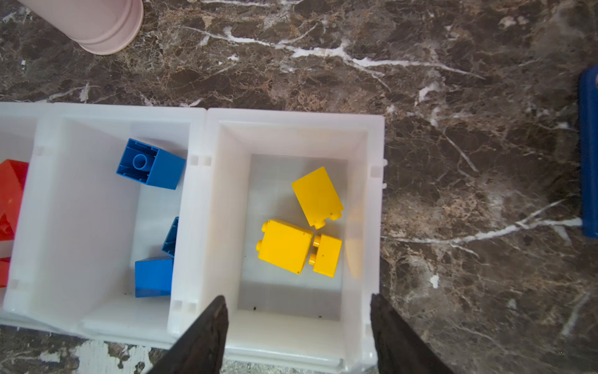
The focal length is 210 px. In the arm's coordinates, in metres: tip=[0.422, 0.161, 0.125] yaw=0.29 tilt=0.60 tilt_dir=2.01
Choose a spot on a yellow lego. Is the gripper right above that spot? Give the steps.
Yellow lego: pixel (318, 199)
Spot straight below the gripper: (304, 266)
Gap right in the picture ~ 0.011 m
Gap up in the picture ~ 0.052 m
Picture right, in the arm's axes = (cos(yaw), sin(yaw)) = (cos(0.29), sin(0.29)) = (0.958, 0.286)
Picture up, in the arm's axes = (-sin(yaw), cos(yaw)) = (-0.286, 0.958)
Move = gap right * picture right + gap up * picture up = 0.011 * (0.958, 0.286) + 0.052 * (-0.286, 0.958) = (-0.004, 0.053) m
Goal = tip + move = (0.422, 0.161) + (-0.004, 0.053) = (0.418, 0.214) m
Length of the move = sqrt((-0.004)**2 + 0.053**2) = 0.053 m
Lined up (within 0.02 m)? 0.053 >= 0.02, so no
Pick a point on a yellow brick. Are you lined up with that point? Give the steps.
Yellow brick: pixel (325, 260)
Spot straight below the gripper: (304, 266)
Gap right in the picture ~ 0.016 m
Gap up in the picture ~ 0.002 m
Picture right, in the arm's axes = (cos(yaw), sin(yaw)) = (cos(0.29), sin(0.29)) = (0.958, 0.286)
Picture up, in the arm's axes = (-sin(yaw), cos(yaw)) = (-0.286, 0.958)
Move = gap right * picture right + gap up * picture up = 0.016 * (0.958, 0.286) + 0.002 * (-0.286, 0.958) = (0.015, 0.006) m
Goal = tip + move = (0.422, 0.161) + (0.015, 0.006) = (0.437, 0.167) m
Length of the move = sqrt(0.015**2 + 0.006**2) = 0.016 m
Lined up (within 0.02 m)? 0.016 < 0.02, so yes
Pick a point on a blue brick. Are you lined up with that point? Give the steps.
Blue brick: pixel (169, 244)
Spot straight below the gripper: (304, 266)
Gap right in the picture ~ -0.129 m
Gap up in the picture ~ 0.013 m
Picture right, in the arm's axes = (cos(yaw), sin(yaw)) = (cos(0.29), sin(0.29)) = (0.958, 0.286)
Picture up, in the arm's axes = (-sin(yaw), cos(yaw)) = (-0.286, 0.958)
Move = gap right * picture right + gap up * picture up = -0.129 * (0.958, 0.286) + 0.013 * (-0.286, 0.958) = (-0.127, -0.024) m
Goal = tip + move = (0.422, 0.161) + (-0.127, -0.024) = (0.295, 0.137) m
Length of the move = sqrt((-0.127)**2 + (-0.024)**2) = 0.129 m
Lined up (within 0.02 m)? 0.129 >= 0.02, so no
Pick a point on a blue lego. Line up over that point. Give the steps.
Blue lego: pixel (152, 269)
Spot straight below the gripper: (304, 266)
Gap right in the picture ~ -0.147 m
Gap up in the picture ~ -0.008 m
Picture right, in the arm's axes = (cos(yaw), sin(yaw)) = (cos(0.29), sin(0.29)) = (0.958, 0.286)
Picture up, in the arm's axes = (-sin(yaw), cos(yaw)) = (-0.286, 0.958)
Move = gap right * picture right + gap up * picture up = -0.147 * (0.958, 0.286) + (-0.008) * (-0.286, 0.958) = (-0.139, -0.050) m
Goal = tip + move = (0.422, 0.161) + (-0.139, -0.050) = (0.283, 0.111) m
Length of the move = sqrt((-0.139)**2 + (-0.050)**2) = 0.148 m
Lined up to begin with (within 0.02 m)? 0.148 >= 0.02, so no
